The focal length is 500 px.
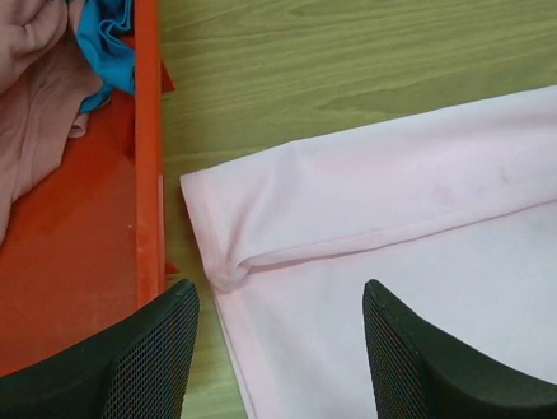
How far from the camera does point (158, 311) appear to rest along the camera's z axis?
116 millimetres

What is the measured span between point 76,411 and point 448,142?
343 millimetres

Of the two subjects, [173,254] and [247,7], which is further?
[247,7]

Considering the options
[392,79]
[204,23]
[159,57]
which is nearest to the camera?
[159,57]

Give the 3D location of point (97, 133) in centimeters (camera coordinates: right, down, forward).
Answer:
(-14.0, -5.9, 39.2)

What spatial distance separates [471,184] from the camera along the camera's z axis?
35.4 centimetres

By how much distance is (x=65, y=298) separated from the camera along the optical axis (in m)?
0.352

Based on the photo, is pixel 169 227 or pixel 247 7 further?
pixel 247 7

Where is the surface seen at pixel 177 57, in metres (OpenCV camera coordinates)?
(-0.082, -0.123, 0.414)

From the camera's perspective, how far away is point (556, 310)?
12.66 inches

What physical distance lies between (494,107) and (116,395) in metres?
0.361

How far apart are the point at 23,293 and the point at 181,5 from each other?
0.263 m

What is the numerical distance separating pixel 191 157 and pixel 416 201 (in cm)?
17.1

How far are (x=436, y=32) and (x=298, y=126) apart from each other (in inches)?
5.51

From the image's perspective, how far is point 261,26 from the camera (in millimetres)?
418

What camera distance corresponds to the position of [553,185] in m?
0.348

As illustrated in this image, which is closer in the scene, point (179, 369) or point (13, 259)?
point (179, 369)

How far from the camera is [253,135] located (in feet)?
1.262

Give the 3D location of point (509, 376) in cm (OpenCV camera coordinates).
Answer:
(3.7, 2.6, 7.6)

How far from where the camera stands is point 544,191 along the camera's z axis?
1.140ft

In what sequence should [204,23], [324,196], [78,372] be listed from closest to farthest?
[78,372]
[324,196]
[204,23]

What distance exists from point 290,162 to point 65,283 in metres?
0.181

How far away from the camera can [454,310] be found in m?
0.327
